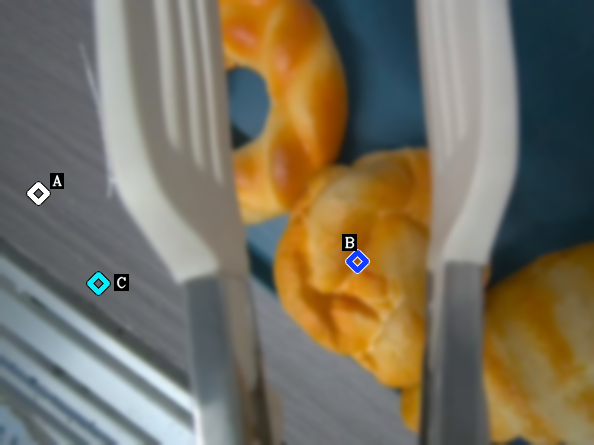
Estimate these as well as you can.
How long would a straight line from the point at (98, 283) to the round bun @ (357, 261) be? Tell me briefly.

Approximately 17.8cm.

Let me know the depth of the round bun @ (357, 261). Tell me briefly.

About 15.2cm.

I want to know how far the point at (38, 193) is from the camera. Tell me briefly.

26.4cm from the camera.

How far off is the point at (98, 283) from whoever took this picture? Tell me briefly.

The point at (98, 283) sits about 26.1cm away.

